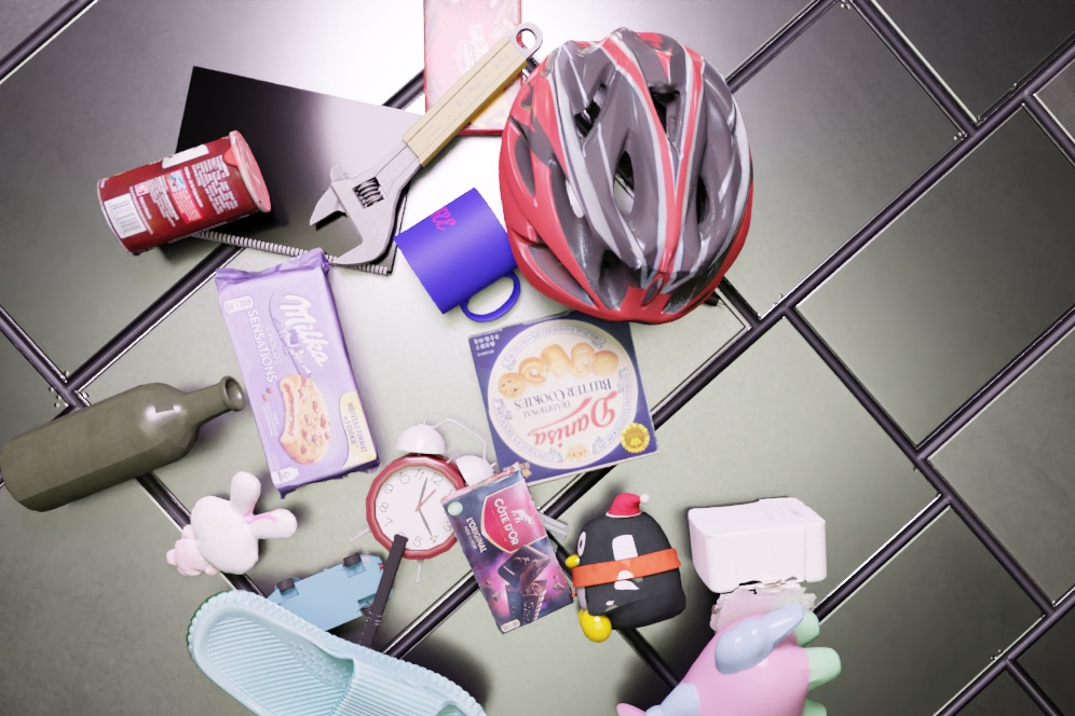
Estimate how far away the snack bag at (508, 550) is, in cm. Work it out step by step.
Endpoints: (476, 484), (536, 620)
Actual span ≈ 13.1 cm
Span in pixels = sqrt((536 - 476)^2 + (620 - 484)^2) = 149 px
Focal length ≈ 990 px
Depth = focal length * actual span / span in pixels = 990 * 13.1 / 149 = 87.0 cm
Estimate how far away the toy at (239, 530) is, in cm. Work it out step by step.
Endpoints: (167, 563), (261, 485)
Actual span ≈ 10.7 cm
Span in pixels = sqrt((261 - 167)^2 + (563 - 485)^2) = 122 px
Depth = focal length * actual span / span in pixels = 990 * 10.7 / 122 = 86.8 cm
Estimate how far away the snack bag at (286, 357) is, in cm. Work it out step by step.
Endpoints: (270, 267), (326, 479)
Actual span ≈ 19.3 cm
Span in pixels = sqrt((326 - 270)^2 + (479 - 267)^2) = 219 px
Depth = focal length * actual span / span in pixels = 990 * 19.3 / 219 = 87.2 cm
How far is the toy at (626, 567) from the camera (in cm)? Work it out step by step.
Endpoints: (618, 494), (661, 621)
Actual span ≈ 11.8 cm
Span in pixels = sqrt((661 - 618)^2 + (621 - 494)^2) = 134 px
Depth = focal length * actual span / span in pixels = 990 * 11.8 / 134 = 87.2 cm
